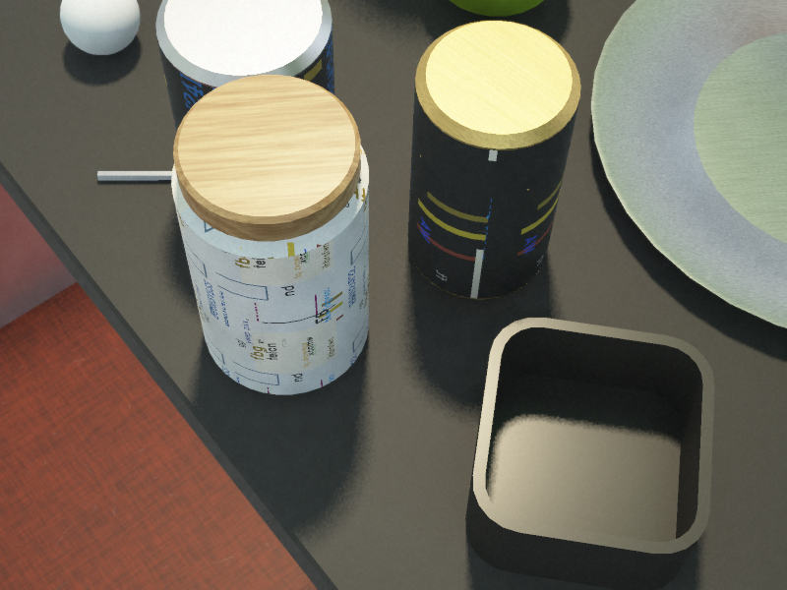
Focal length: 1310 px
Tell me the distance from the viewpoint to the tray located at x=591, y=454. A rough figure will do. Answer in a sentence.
The depth is 56 cm.

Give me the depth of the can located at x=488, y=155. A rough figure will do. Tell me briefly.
About 51 cm.

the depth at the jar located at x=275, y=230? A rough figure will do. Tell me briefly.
Roughly 47 cm.

